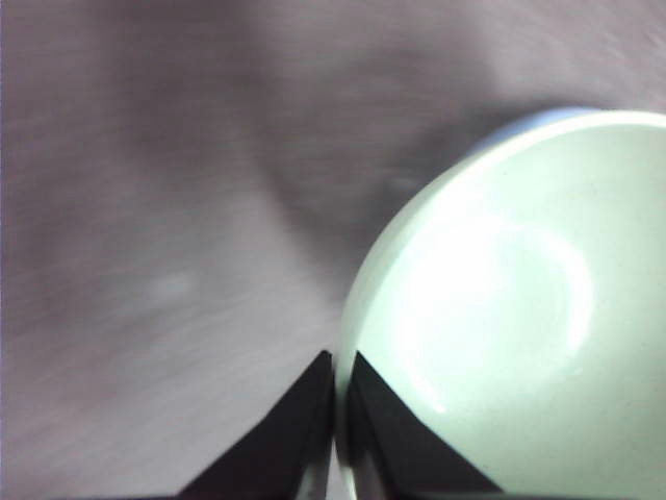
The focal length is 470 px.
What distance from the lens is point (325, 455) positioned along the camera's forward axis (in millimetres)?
102

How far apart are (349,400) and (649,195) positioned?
0.102 m

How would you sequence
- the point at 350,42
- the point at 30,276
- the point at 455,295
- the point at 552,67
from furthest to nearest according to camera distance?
the point at 552,67 → the point at 350,42 → the point at 30,276 → the point at 455,295

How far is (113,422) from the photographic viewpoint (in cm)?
22.0

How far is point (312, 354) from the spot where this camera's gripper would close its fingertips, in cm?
12.0

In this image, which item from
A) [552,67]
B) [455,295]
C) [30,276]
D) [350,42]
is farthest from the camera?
[552,67]

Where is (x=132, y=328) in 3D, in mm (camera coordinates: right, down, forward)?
(-97, 36, 221)

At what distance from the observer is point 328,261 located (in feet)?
0.794

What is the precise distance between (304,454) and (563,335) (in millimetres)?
112

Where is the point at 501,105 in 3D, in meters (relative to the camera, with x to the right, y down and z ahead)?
(0.089, -0.080, 0.264)

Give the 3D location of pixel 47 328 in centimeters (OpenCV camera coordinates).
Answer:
(-13.2, 3.5, 21.3)

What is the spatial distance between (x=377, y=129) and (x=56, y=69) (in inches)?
5.97

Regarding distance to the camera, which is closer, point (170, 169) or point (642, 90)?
point (170, 169)

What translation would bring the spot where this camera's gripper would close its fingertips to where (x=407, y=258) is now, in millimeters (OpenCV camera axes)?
(19, -27, 15)

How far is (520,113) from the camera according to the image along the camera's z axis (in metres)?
0.266

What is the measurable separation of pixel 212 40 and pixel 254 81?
0.027m

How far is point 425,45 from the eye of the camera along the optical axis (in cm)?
25.3

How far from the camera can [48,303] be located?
0.213 m

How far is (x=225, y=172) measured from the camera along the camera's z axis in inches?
9.04

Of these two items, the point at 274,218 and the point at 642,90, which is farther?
the point at 642,90

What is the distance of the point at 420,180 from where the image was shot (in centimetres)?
25.3

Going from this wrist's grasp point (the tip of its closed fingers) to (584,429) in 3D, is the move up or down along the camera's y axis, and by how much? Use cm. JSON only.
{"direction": "down", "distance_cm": 2.8}

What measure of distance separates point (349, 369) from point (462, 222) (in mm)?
62

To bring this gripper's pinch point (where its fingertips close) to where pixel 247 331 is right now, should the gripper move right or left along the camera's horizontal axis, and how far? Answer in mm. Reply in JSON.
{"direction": "left", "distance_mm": 47}

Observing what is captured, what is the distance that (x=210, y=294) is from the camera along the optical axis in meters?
0.229

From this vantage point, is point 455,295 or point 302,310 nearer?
point 455,295

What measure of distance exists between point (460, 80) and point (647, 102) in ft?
0.404
